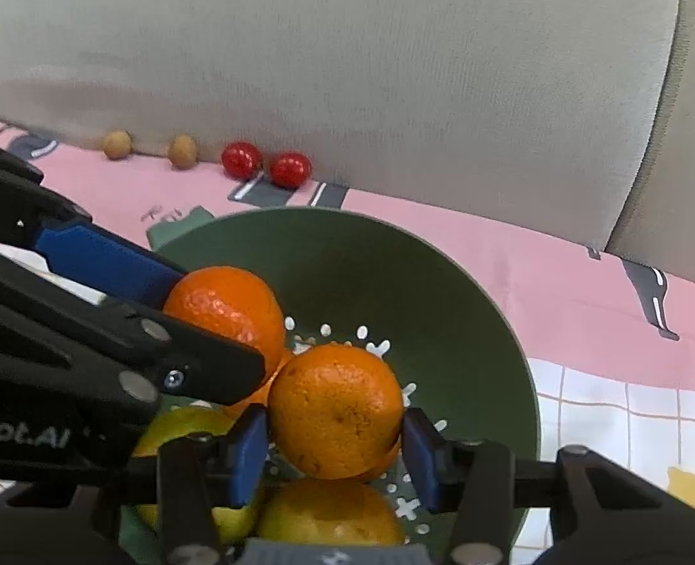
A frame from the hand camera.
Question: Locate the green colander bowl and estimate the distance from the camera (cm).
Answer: (467,321), 20.7 centimetres

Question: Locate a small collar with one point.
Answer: No small collar in this image

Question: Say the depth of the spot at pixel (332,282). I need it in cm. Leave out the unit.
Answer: 24.6

